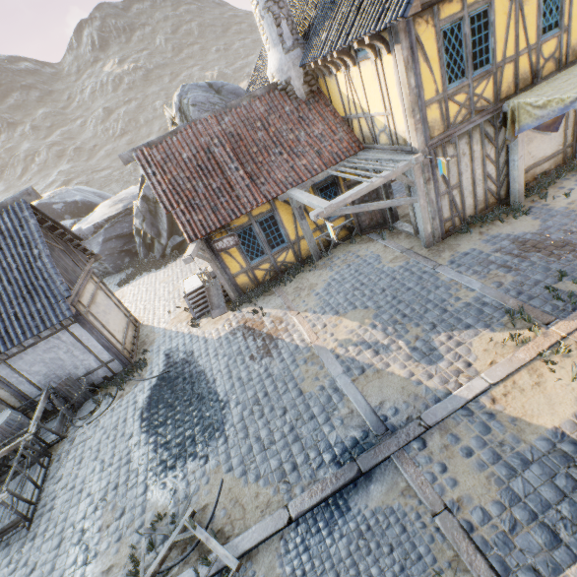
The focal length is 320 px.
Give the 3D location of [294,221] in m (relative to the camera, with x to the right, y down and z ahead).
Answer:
(0.24, -2.40, 11.17)

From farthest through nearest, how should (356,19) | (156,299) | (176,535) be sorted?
(156,299) > (356,19) > (176,535)

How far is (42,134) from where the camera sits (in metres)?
65.7

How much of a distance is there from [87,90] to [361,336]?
9707 cm

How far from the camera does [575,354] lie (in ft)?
18.6

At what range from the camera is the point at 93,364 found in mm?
10601

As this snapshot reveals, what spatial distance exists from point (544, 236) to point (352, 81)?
22.6 ft

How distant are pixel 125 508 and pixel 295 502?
399 cm

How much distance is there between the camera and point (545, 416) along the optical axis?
5.11 metres

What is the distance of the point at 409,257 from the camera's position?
9833 mm

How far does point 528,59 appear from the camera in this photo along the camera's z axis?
819 cm

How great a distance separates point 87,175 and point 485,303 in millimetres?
57229

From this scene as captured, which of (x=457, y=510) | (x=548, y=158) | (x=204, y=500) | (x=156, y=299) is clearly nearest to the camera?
(x=457, y=510)

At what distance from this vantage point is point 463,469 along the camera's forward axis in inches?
197

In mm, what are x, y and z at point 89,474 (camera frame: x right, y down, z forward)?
(-5018, 4674, 8054)

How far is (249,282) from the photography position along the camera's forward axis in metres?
11.6

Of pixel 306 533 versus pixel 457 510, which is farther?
pixel 306 533

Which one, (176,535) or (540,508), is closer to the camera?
(540,508)

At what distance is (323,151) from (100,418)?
1096 centimetres

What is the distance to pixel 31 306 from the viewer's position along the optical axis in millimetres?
8855

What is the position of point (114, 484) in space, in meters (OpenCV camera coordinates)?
(-4.06, 4.59, 7.47)

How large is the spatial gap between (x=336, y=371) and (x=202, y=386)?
3923 mm

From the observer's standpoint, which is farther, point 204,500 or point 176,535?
point 204,500
